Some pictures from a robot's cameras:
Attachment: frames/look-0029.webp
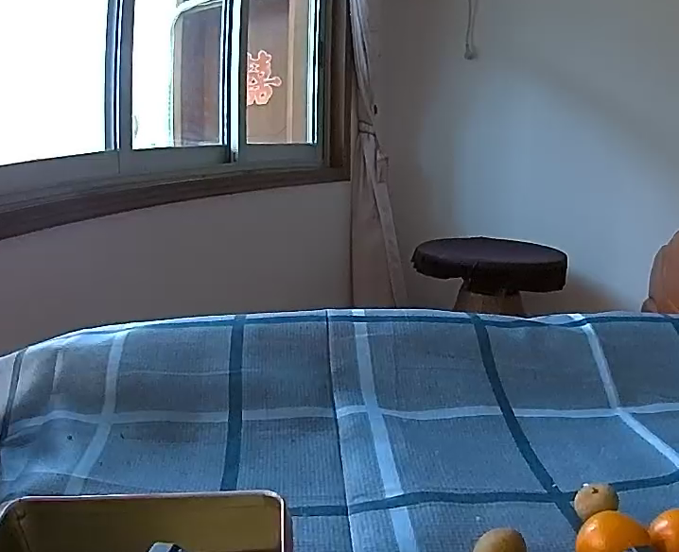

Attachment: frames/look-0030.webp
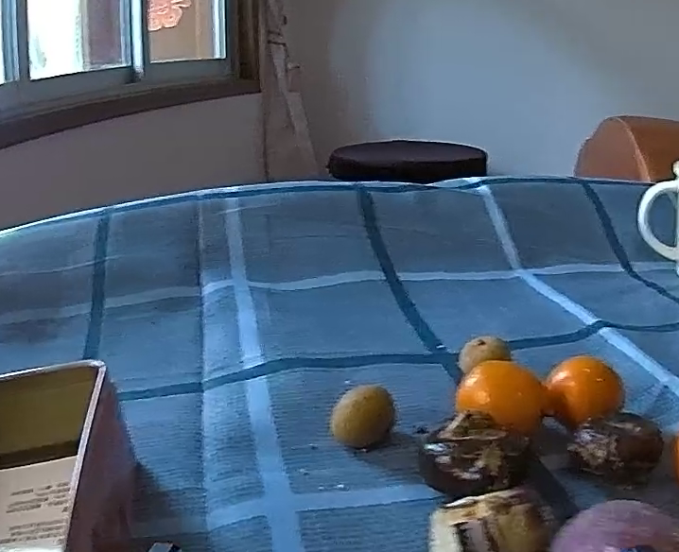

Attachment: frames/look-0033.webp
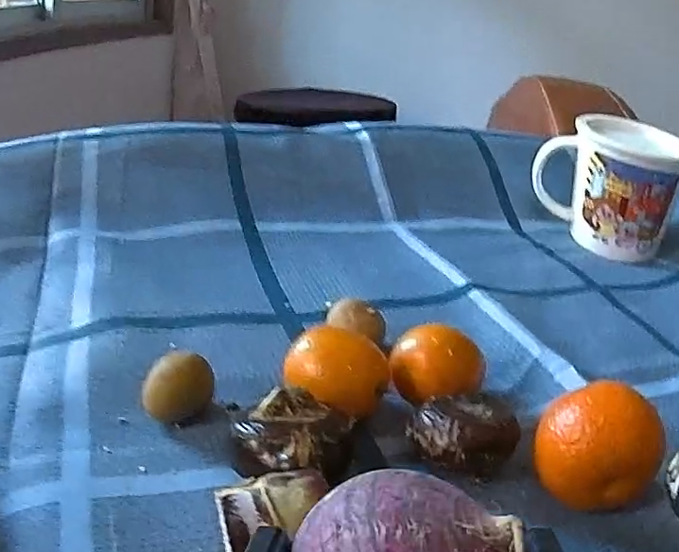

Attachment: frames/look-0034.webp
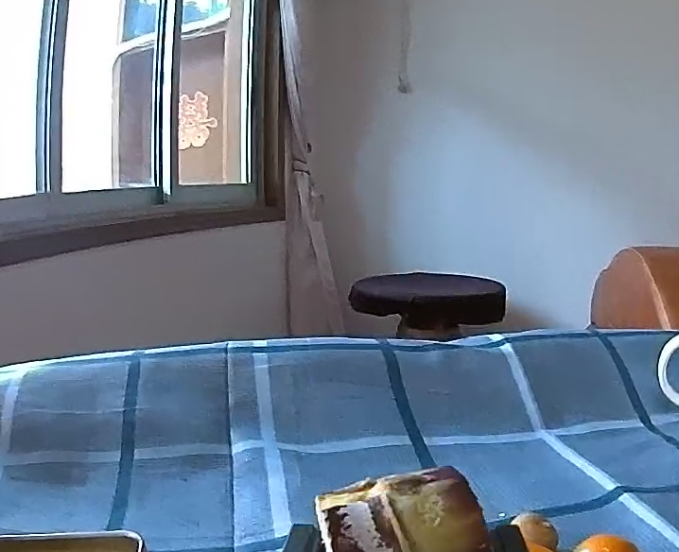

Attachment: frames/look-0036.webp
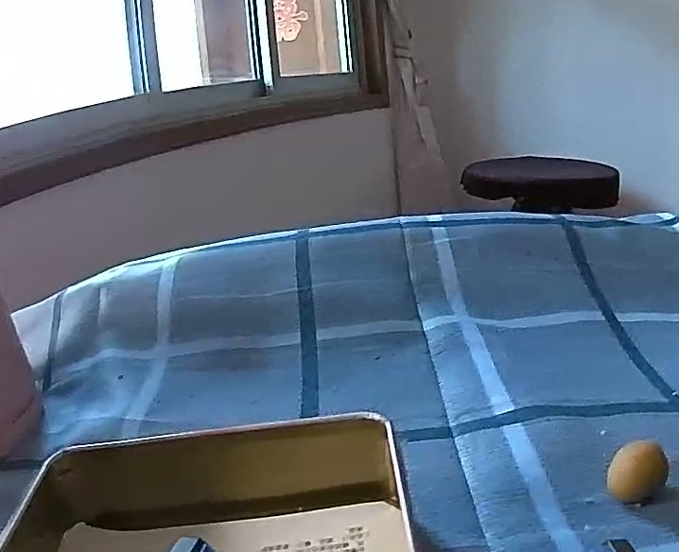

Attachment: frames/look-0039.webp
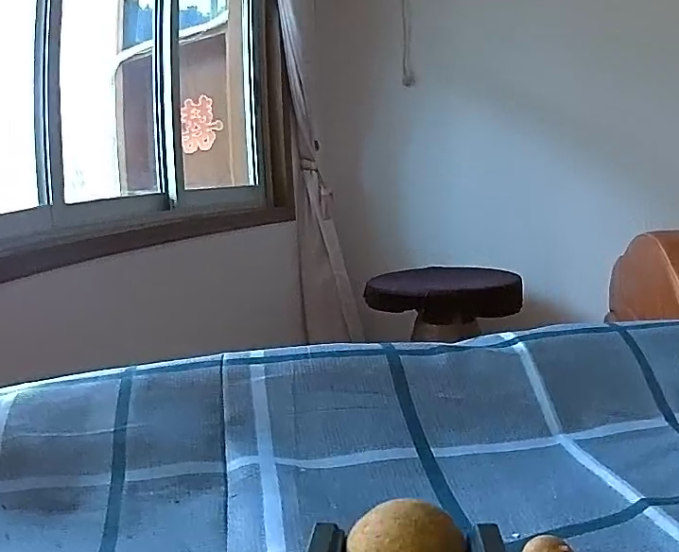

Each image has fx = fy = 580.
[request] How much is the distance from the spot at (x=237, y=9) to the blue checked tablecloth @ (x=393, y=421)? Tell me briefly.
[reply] Straight line: 2.34 m.
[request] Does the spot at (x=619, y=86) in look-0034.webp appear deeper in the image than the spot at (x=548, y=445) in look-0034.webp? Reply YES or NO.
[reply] YES.
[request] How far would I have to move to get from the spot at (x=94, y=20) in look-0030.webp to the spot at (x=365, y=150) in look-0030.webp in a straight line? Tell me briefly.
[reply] About 1.20 m.
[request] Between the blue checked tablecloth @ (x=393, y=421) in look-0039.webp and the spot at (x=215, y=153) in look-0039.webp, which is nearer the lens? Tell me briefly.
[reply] the blue checked tablecloth @ (x=393, y=421) in look-0039.webp
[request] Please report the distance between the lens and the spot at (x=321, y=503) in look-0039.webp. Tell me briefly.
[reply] About 0.31 m from the camera.
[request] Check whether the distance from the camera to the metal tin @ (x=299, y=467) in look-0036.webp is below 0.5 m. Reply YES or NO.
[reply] YES.
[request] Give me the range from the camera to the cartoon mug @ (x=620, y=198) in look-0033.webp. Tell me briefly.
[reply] Close to 0.39 m.
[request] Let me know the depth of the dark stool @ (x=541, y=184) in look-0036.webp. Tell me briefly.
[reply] Somewhere near 2.04 m.
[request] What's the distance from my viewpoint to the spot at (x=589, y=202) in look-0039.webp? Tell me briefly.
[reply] Maybe 2.35 m.
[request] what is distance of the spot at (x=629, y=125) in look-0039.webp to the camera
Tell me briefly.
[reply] It's roughly 2.22 m from the lens.
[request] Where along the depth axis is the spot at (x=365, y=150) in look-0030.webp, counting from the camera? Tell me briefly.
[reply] Estimated at 2.36 m.
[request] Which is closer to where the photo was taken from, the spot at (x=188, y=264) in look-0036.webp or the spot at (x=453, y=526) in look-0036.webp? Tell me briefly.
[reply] That's the spot at (x=453, y=526) in look-0036.webp.
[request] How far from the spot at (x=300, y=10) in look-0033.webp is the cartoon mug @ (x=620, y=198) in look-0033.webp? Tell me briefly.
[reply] Close to 2.35 m.
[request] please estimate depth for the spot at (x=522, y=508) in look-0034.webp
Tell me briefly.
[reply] 0.31 m, roughly.
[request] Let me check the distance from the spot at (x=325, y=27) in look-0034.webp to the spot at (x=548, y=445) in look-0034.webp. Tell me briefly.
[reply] My estimate is 2.69 m.
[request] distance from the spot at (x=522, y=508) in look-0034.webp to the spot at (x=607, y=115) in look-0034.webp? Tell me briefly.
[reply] Roughly 2.40 m in a straight line.
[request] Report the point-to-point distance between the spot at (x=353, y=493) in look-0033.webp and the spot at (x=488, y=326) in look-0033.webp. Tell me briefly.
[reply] That's roughly 0.20 m.
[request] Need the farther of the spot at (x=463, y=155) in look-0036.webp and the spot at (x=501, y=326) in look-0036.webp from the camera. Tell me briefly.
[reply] That would be the spot at (x=463, y=155) in look-0036.webp.
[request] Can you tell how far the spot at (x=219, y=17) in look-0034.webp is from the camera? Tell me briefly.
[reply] Roughly 2.25 m.
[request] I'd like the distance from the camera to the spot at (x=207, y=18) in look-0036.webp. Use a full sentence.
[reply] The camera is 1.66 m from the spot at (x=207, y=18) in look-0036.webp.
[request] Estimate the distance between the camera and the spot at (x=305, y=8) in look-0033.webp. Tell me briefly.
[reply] Roughly 2.40 m from the viewpoint.
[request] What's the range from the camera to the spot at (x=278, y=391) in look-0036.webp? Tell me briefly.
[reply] Estimated at 0.34 m.
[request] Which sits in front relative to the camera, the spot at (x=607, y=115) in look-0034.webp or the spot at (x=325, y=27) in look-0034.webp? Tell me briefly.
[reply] That's the spot at (x=607, y=115) in look-0034.webp.
